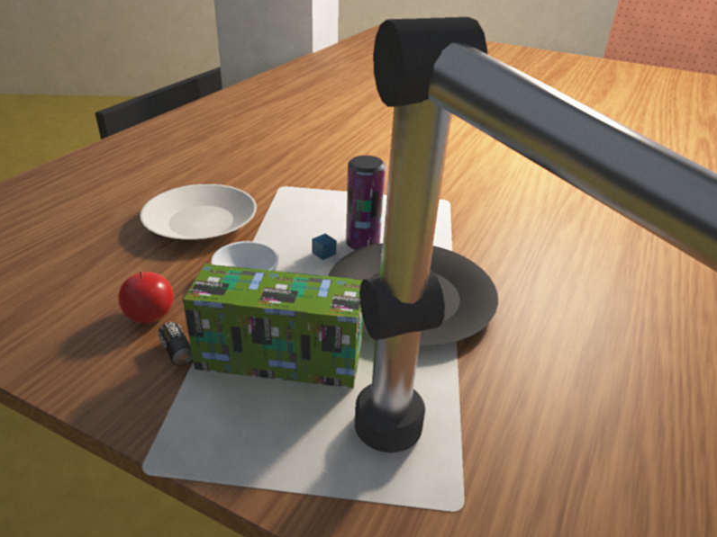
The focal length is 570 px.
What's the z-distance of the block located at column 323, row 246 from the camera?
Around 811 mm.
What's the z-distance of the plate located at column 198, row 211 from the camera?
Around 919 mm.
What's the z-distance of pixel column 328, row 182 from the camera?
Around 1034 mm.
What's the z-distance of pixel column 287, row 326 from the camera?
Around 582 mm.
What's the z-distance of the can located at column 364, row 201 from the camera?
Around 795 mm.
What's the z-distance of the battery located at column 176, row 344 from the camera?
Around 632 mm.
